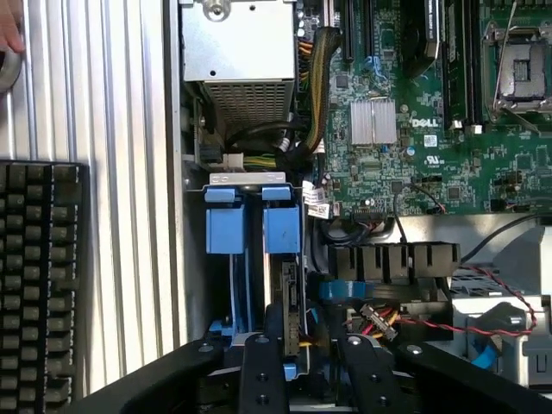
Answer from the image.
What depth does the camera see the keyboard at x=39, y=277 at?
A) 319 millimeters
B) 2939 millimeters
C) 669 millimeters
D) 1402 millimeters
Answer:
A
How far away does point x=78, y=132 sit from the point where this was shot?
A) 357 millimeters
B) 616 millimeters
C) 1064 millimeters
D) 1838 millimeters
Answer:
A
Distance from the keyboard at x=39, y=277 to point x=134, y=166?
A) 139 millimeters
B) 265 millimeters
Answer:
A
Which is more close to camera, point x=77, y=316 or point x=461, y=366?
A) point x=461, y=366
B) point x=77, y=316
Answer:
A
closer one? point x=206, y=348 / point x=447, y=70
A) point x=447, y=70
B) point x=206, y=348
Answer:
B
